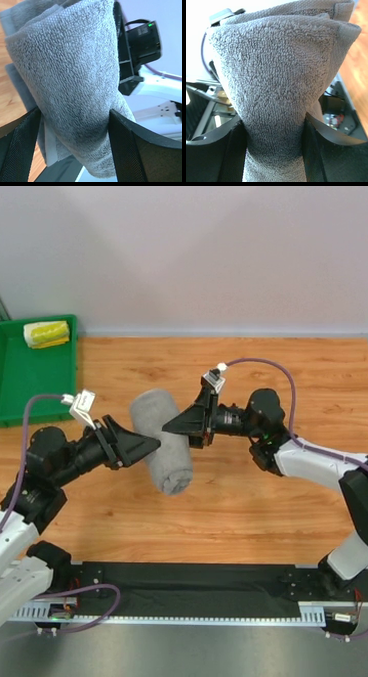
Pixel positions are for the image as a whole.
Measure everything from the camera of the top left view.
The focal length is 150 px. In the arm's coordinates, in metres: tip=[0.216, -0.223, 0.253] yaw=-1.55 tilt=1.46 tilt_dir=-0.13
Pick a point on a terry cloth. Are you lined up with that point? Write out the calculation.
Terry cloth: at (68, 75)
Spot straight below the gripper: (73, 112)
Gap right in the picture ≈ -0.049 m
Gap up in the picture ≈ 0.002 m
Picture right, in the arm's axes = (cos(yaw), sin(yaw)) = (cos(-1.55), sin(-1.55)) = (0.021, -1.000)
Picture up, in the arm's axes = (-sin(yaw), cos(yaw)) = (1.000, 0.021)
Move = gap right · picture right + gap up · picture up = -0.049 · (0.021, -1.000) + 0.002 · (1.000, 0.021) = (0.001, 0.049) m
Target = tip + move = (0.216, -0.223) + (0.001, 0.049) = (0.217, -0.174) m
Length of the move = √(0.001² + 0.049²) = 0.049 m
Lined up (within 0.02 m)? 0.049 ≥ 0.02, so no
